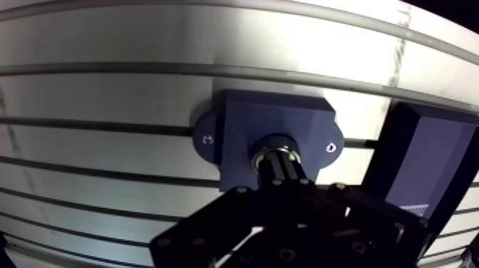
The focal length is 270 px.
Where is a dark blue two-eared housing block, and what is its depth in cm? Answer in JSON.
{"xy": [242, 128], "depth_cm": 18.3}
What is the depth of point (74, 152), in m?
0.22
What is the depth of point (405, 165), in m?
0.22
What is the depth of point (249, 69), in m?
0.19
